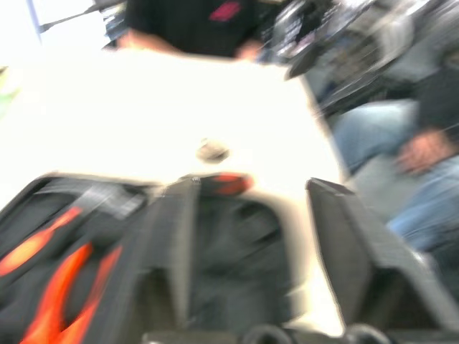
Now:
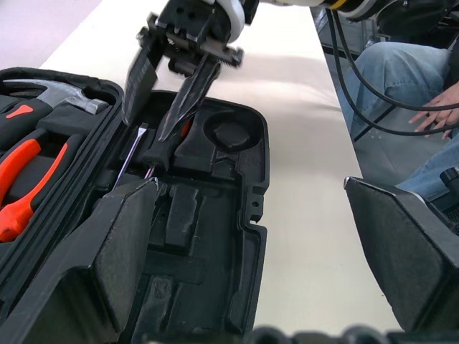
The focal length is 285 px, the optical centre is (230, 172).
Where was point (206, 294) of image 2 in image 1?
out of view
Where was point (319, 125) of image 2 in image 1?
hidden
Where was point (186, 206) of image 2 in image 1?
[227, 309]
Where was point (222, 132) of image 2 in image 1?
[244, 225]
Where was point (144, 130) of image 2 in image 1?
hidden
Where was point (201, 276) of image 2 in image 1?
out of view
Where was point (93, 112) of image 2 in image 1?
[126, 216]
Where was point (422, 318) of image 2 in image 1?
on the gripper
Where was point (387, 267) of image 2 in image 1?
on the gripper
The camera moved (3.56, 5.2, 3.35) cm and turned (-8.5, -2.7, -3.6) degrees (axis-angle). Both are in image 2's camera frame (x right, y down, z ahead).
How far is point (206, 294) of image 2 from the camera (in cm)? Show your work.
In image 1: out of view, so can't triangulate
Estimated depth ≈ 18.7 cm
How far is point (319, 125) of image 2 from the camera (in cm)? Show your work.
In image 1: hidden, so can't triangulate
Estimated depth ≈ 33.5 cm
